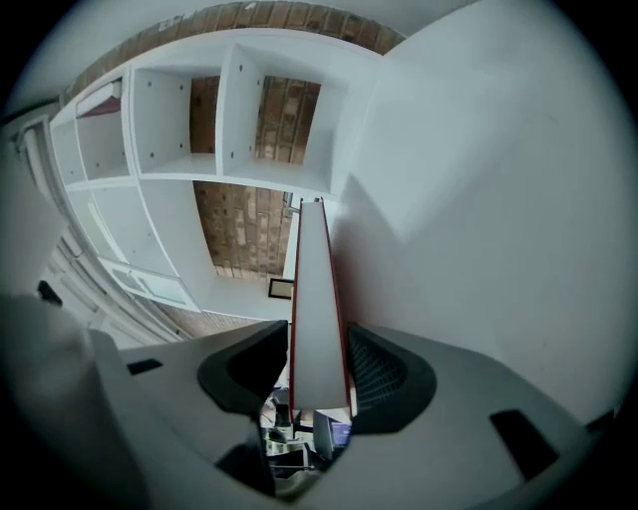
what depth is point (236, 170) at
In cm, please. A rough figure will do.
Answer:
I'd estimate 30 centimeters.
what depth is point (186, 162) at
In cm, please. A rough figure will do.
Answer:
I'd estimate 30 centimeters.
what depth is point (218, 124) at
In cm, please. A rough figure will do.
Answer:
I'd estimate 20 centimeters.
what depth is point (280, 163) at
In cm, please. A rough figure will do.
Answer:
I'd estimate 43 centimeters.
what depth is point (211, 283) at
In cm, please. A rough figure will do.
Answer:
I'd estimate 79 centimeters.
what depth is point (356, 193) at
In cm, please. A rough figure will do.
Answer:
I'd estimate 23 centimeters.
